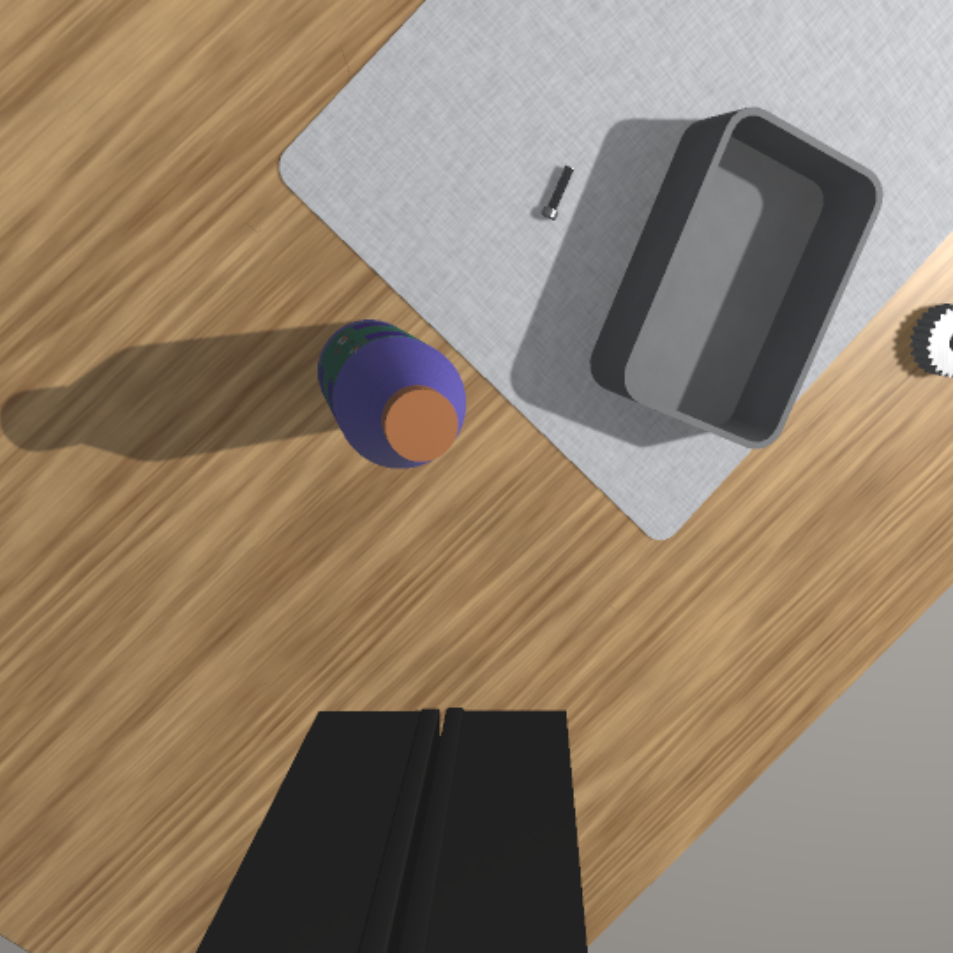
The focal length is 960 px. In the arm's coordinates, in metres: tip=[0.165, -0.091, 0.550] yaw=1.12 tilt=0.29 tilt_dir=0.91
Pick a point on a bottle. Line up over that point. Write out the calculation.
Bottle: pixel (390, 394)
Spot straight below the gripper: (285, 350)
Error right in the picture ≈ 0.037 m
Error up in the picture ≈ -0.003 m
Picture right, in the arm's axes = (cos(yaw), sin(yaw)) = (cos(1.12), sin(1.12)) = (0.436, 0.900)
Picture up, in the arm's axes = (-sin(yaw), cos(yaw)) = (-0.900, 0.436)
Move = error right × picture right + error up × picture up = 0.037 × (0.436, 0.900) + (-0.003) × (-0.900, 0.436) = (0.019, 0.032) m
Target = tip + move = (0.165, -0.091) + (0.019, 0.032) = (0.184, -0.059) m
Distance to move = √(0.019² + 0.032²) = 0.037 m
Lined up before the move (within 0.02 m)? 0.037 ≥ 0.02, so no
